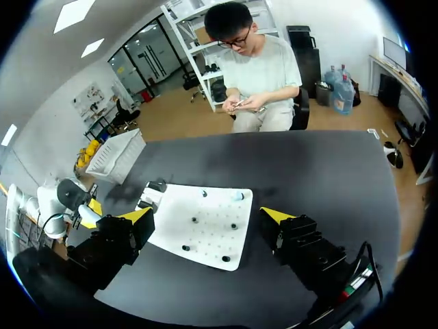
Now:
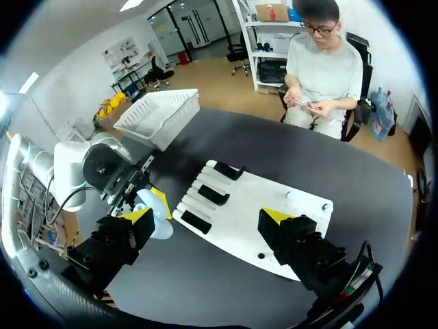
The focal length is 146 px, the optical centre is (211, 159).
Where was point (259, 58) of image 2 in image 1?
[210, 80]
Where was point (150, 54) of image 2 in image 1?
[115, 97]
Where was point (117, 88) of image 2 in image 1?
[90, 136]
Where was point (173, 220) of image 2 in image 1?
hidden
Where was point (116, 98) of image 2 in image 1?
[90, 146]
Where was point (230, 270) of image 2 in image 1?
[167, 265]
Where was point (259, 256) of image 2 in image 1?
[184, 249]
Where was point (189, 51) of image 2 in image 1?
[151, 87]
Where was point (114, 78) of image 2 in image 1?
[86, 126]
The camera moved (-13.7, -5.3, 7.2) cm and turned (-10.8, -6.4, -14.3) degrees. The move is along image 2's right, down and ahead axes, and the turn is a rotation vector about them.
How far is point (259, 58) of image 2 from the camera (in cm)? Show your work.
Match in image 1: (210, 80)
Lens distortion: too large to triangulate
Estimated depth ≈ 163.1 cm
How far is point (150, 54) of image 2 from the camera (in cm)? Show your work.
Match in image 1: (115, 97)
Lens distortion: too large to triangulate
Estimated depth ≈ 343.1 cm
